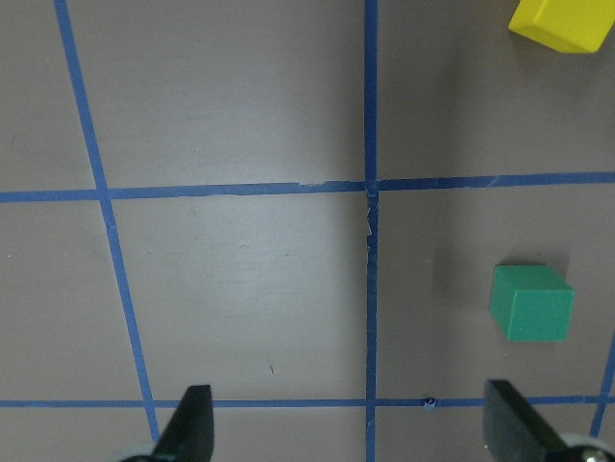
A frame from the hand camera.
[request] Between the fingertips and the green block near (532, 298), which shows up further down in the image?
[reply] the fingertips
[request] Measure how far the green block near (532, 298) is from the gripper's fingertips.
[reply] 26.8 cm
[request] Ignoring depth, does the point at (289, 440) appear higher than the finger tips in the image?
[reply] no
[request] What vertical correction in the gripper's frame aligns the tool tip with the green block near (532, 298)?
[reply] 2.0 cm down
